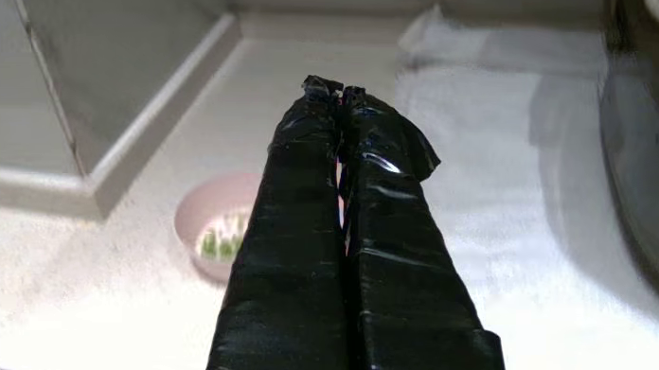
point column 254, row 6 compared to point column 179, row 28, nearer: point column 179, row 28
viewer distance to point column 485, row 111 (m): 0.708
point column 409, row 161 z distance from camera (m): 0.111
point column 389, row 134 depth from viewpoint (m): 0.113
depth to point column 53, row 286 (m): 0.555
